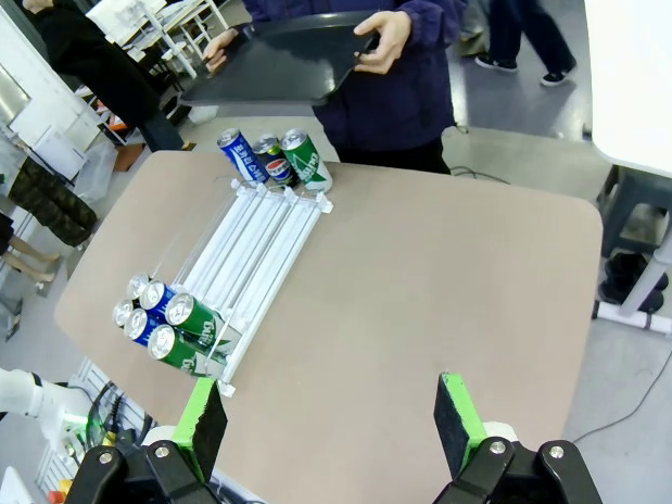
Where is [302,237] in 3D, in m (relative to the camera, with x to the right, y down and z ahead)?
(-0.059, -0.026, 0.691)

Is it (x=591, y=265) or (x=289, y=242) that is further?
(x=289, y=242)

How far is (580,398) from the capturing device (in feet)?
3.813

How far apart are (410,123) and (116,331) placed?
2.580 ft

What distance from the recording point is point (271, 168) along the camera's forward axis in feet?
2.374

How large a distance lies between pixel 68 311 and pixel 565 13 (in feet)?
11.197

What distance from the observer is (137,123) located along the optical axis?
2247 millimetres

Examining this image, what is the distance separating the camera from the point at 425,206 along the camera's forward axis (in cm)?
64.1

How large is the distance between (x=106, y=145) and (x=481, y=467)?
3.847 metres

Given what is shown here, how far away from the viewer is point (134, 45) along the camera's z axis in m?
2.410

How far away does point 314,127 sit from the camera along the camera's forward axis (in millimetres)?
2331

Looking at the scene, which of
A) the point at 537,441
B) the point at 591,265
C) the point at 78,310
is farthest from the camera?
the point at 78,310

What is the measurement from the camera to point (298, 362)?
576mm

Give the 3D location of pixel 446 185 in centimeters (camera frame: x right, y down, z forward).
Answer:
(18.9, -11.5, 64.8)

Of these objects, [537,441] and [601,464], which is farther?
[601,464]

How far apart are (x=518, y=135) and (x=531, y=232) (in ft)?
4.885

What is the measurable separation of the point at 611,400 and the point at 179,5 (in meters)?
3.590

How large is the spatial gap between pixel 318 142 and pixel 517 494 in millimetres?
2252

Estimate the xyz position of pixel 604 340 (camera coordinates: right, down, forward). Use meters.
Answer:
(1.018, 0.330, 1.222)

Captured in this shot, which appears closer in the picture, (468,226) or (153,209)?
(468,226)

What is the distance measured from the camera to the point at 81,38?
62.03 inches

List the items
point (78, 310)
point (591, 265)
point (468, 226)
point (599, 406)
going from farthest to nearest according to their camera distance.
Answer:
point (599, 406) → point (78, 310) → point (468, 226) → point (591, 265)

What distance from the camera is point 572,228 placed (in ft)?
1.730
